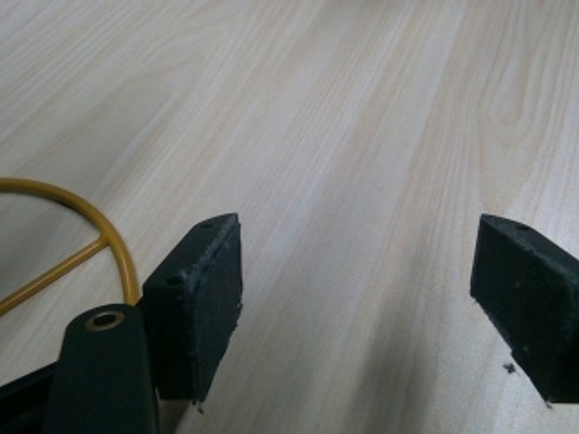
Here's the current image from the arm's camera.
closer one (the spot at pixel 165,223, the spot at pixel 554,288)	the spot at pixel 554,288
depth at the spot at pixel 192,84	0.21 m
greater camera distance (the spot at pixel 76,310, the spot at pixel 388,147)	the spot at pixel 388,147
